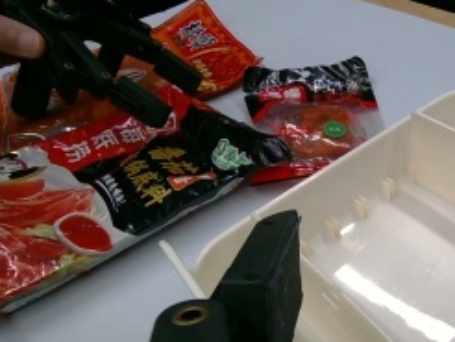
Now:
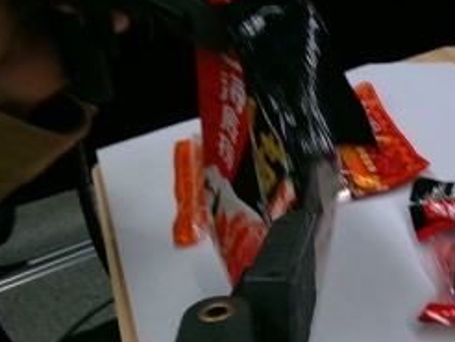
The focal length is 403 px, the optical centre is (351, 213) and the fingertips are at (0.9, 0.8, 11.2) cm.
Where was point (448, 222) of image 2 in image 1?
[280, 101]
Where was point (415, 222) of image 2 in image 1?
[250, 110]
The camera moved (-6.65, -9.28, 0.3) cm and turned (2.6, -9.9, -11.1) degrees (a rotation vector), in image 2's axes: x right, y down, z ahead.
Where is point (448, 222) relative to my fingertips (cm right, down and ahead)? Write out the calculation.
Same point in image 1: (280, 101)
Lens distortion: small
Without the rotation = (280, 101) rotated by (-2.6, 9.9, 11.1) degrees = (371, 117)
Shift in y = 117 - 222 = -105 px
Pixels from centre = 117 - 213 = -96 px
Depth = (focal length · move down - pixels from centre · move ahead) / shift = (403 · (-9.28) - (-96) · 0.3) / (-105) = (-3739.84 - (-28.8)) / (-105) = -3711.04 / (-105) = 35.3 cm
Right of the camera = (x - centre x) · depth / focal length = (448 - 351) · 35.3 / 403 = 8.5 cm
Down from the camera = (y - centre y) · depth / focal length = (222 - 213) · 35.3 / 403 = 0.8 cm
Offset = (right, down, depth) - fingertips = (8.5, 0.8, 35.3) - (0.9, 0.8, 11.2) = (7.6, 0.0, 24.1) cm
Would closing now pinch that exact spot? no
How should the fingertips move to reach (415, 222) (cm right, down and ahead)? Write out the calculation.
Same point in image 1: (250, 110)
Lens distortion: small
Without the rotation = (250, 110) rotated by (-2.6, 9.9, 11.1) degrees = (341, 121)
Shift in y = 121 - 222 = -101 px
Pixels from centre = 121 - 213 = -92 px
Depth = (focal length · move down - pixels from centre · move ahead) / shift = (403 · (-9.28) - (-92) · 0.3) / (-101) = (-3739.84 - (-27.6)) / (-101) = -3712.24 / (-101) = 36.8 cm
Right of the camera = (x - centre x) · depth / focal length = (415 - 351) · 36.8 / 403 = 5.8 cm
Down from the camera = (y - centre y) · depth / focal length = (222 - 213) · 36.8 / 403 = 0.8 cm
Offset = (right, down, depth) - fingertips = (5.8, 0.8, 36.8) - (0.9, 0.8, 11.2) = (4.9, 0.0, 25.6) cm
Would closing now pinch that exact spot? no
